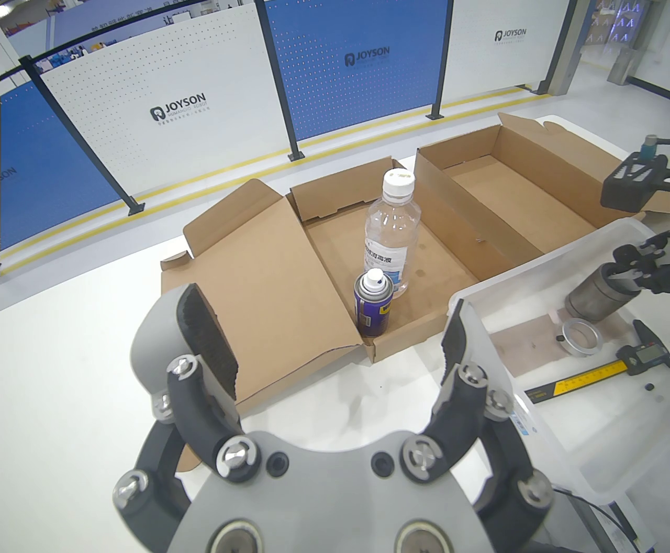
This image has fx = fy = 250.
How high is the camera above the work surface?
12.9 inches

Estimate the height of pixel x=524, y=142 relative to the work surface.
2.1 inches

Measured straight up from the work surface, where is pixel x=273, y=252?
2.0 inches

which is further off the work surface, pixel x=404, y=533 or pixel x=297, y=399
pixel x=404, y=533

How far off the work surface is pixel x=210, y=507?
10.3 inches

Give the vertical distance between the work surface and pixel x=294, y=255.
2.3 inches

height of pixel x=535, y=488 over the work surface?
9.6 inches

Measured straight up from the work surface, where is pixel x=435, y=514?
10.1 inches

